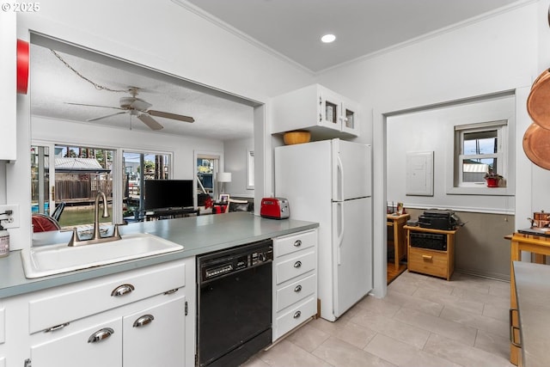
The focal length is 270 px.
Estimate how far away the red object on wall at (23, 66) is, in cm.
120.9
